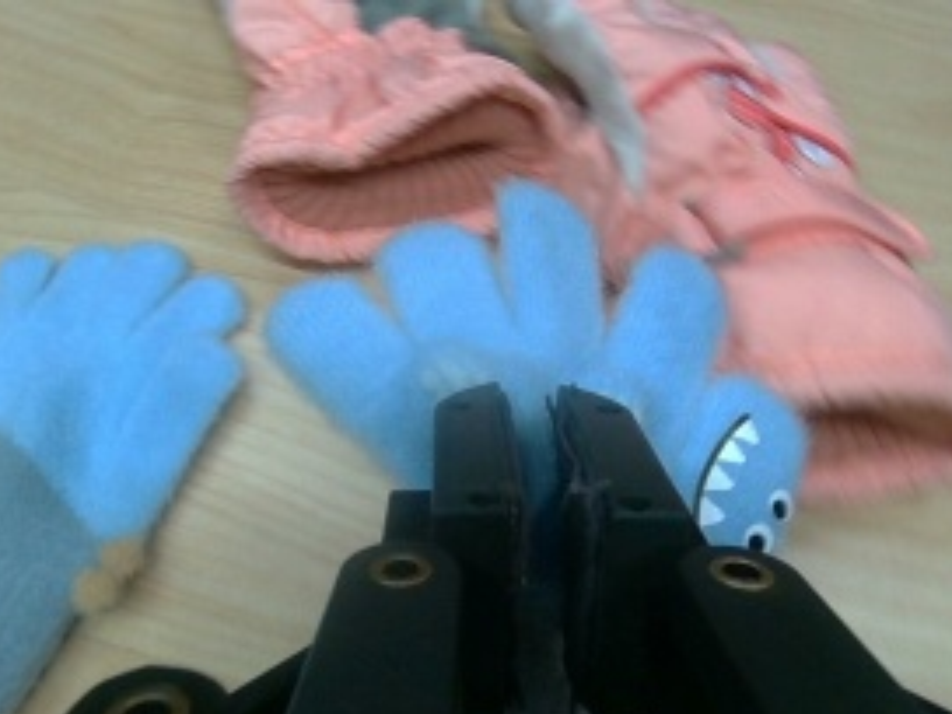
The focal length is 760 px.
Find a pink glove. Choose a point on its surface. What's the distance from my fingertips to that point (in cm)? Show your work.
Where the fingertips would meet: pixel (510, 463), depth ~ 11.2 cm
Pink glove: pixel (397, 117), depth ~ 20.5 cm
Forward = object depth - fingertip depth = 20.5 - 11.2 = 9.3 cm
Right of the fingertips ~ -2.3 cm
Down from the fingertips ~ -8.8 cm
Straight-line distance = sqrt(forward**2 + right**2 + down**2) = sqrt(9.3**2 + (-2.3)**2 + (-8.8)**2) = 13.0 cm
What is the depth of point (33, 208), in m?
0.247
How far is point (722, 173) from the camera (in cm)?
19.2
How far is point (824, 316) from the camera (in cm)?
16.5
